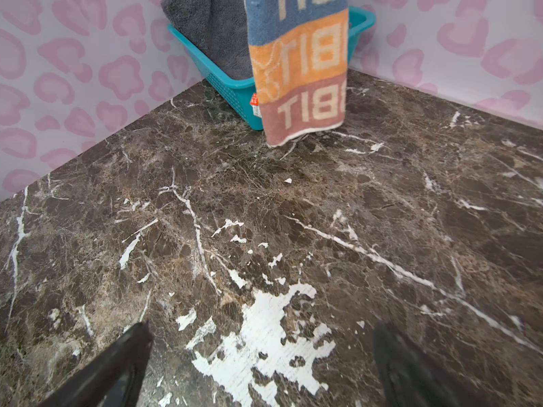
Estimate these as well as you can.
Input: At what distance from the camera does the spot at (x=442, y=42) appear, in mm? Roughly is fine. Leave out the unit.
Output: 387
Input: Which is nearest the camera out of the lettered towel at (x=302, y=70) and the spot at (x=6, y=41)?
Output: lettered towel at (x=302, y=70)
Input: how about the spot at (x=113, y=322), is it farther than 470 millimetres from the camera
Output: No.
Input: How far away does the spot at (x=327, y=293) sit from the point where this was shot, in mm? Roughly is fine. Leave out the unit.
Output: 247
